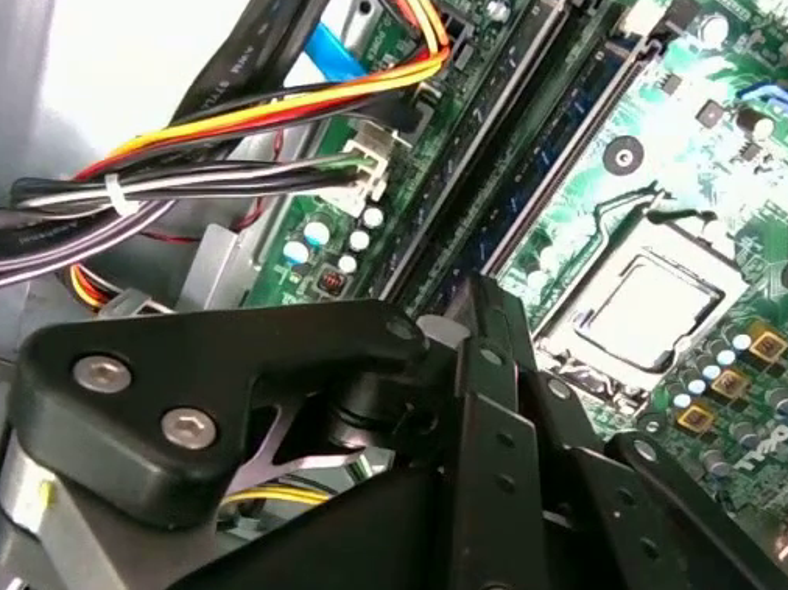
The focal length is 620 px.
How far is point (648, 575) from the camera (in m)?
0.081
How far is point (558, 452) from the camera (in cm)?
10.7
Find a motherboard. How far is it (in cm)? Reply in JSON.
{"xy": [698, 189], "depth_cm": 18.7}
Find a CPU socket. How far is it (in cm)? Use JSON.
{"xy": [656, 290], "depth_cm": 20.1}
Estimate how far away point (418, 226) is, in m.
0.178
